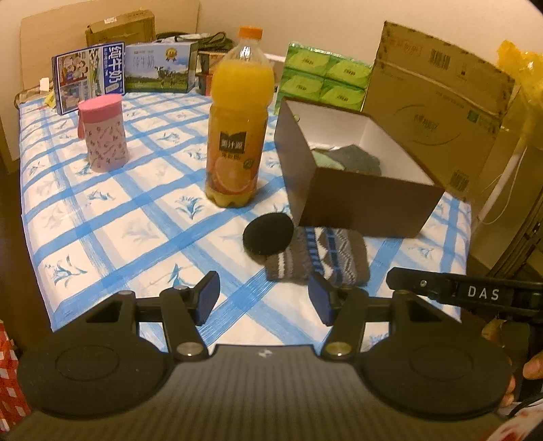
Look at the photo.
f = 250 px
From the viewpoint of this photo, the blue-and-white checked cloth is 335 mm away.
The bottle is approximately 80 mm in width.
Looking at the large cardboard carton at x=438, y=98 and the bottle, the one further back is the large cardboard carton.
